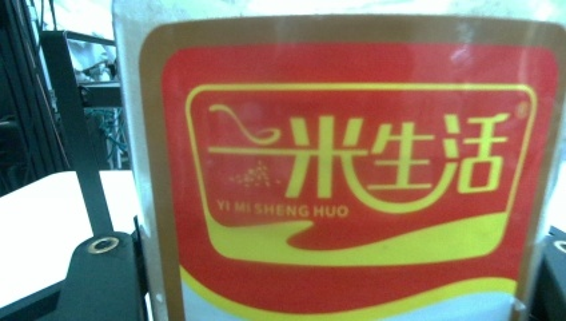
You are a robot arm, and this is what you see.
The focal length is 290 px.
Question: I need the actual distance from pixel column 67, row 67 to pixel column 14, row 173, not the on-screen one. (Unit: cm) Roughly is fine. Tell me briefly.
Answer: 121 cm

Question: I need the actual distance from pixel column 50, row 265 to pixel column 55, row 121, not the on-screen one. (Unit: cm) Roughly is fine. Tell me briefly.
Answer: 96 cm

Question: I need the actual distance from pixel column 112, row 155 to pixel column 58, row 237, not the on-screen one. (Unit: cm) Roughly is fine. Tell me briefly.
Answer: 191 cm

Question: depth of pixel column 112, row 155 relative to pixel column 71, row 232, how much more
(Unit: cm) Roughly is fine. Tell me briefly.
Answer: It's 166 cm farther away.

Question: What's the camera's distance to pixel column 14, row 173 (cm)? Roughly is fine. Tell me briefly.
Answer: 104 cm.

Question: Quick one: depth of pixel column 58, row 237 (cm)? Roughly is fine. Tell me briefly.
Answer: It's about 35 cm away.

